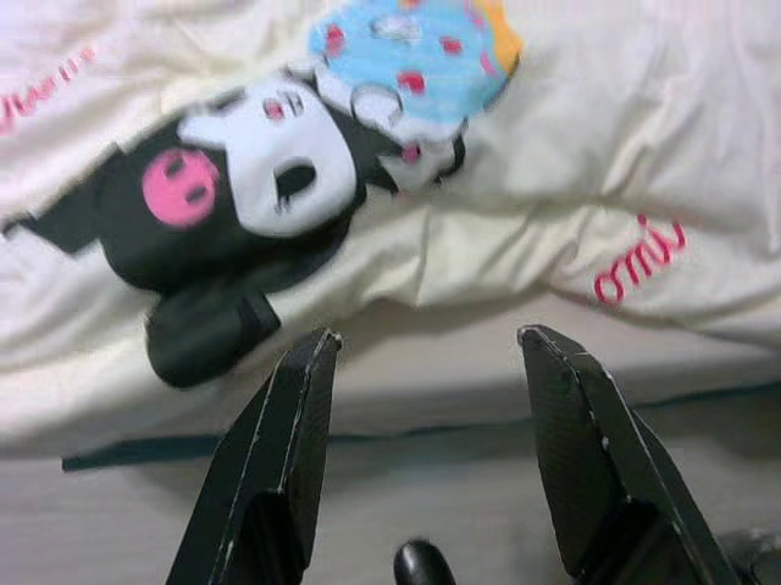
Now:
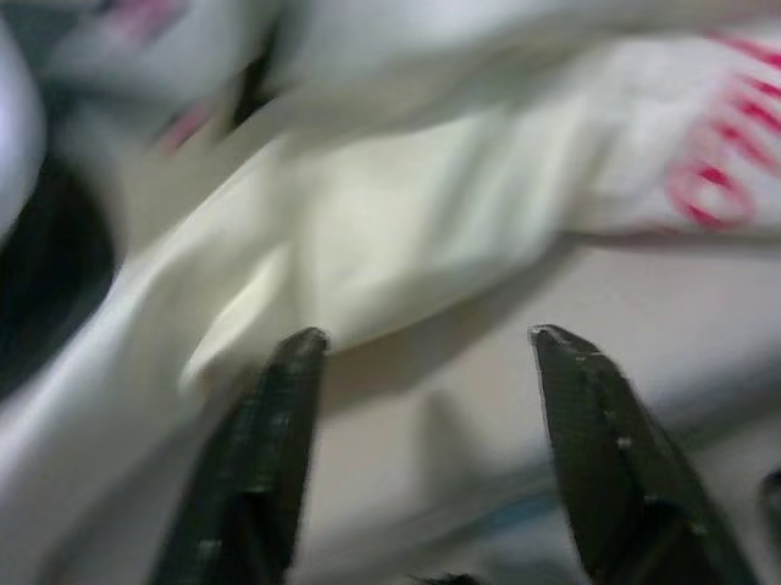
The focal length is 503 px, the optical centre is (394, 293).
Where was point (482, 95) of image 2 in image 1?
[518, 214]
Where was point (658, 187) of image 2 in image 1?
[587, 273]
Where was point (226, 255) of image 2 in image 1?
[398, 257]
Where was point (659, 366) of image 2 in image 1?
hidden
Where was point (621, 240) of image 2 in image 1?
[564, 293]
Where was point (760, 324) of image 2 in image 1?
[619, 352]
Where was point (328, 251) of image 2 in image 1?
[435, 265]
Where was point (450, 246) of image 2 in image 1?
[485, 276]
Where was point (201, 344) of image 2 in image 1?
[378, 290]
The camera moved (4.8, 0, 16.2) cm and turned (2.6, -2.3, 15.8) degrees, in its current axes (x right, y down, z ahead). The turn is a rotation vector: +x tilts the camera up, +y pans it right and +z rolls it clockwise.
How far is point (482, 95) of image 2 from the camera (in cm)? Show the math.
Same point in image 1: (518, 214)
Lens distortion: small
Without the rotation = (518, 214) rotated by (-2.6, 2.3, -15.8) degrees = (515, 203)
Shift in y = 203 - 95 = 108 px
Pixels from centre = 203 - 293 = -90 px
Depth = (focal length * move down - pixels from centre * move ahead) / shift = (503 * 0 - (-90) * 16.2) / 108 = (0 - (-1458)) / 108 = 1458 / 108 = 13.5 cm
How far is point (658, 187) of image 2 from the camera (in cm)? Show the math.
Same point in image 1: (587, 273)
Lens distortion: small
Without the rotation = (587, 273) rotated by (-2.6, 2.3, -15.8) degrees = (600, 240)
Shift in x = 600 - 658 = -58 px
Pixels from centre = 600 - 394 = 206 px
Depth = (focal length * move right - pixels from centre * move ahead) / shift = (503 * 4.8 - 206 * 16.2) / (-58) = (2414.4 - 3337.2) / (-58) = -922.8 / (-58) = 15.9 cm
